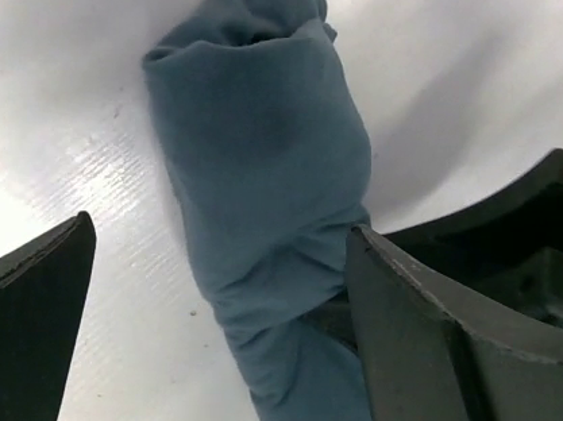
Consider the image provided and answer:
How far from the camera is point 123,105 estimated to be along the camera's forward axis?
0.210 meters

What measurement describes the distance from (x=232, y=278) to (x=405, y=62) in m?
0.138

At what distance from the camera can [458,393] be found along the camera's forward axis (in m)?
0.077

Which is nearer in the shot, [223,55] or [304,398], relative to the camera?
[223,55]

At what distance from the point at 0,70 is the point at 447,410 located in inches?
7.23

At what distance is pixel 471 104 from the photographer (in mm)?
293

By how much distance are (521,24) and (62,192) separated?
0.249 m

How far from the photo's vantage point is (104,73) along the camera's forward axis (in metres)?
0.202

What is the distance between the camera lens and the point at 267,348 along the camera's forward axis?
0.791ft

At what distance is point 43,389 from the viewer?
113 millimetres

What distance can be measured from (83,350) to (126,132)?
0.108 meters

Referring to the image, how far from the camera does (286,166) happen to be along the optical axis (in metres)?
0.198

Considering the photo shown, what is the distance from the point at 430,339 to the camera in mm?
88

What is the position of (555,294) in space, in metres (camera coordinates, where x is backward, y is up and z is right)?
(-0.156, -0.023, 0.077)

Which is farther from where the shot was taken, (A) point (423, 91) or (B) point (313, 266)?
(A) point (423, 91)

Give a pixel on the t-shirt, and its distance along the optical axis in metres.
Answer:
(263, 154), 0.194 metres

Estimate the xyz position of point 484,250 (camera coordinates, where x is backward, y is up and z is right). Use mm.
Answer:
(-216, -15, 79)

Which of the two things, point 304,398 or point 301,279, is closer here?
point 301,279
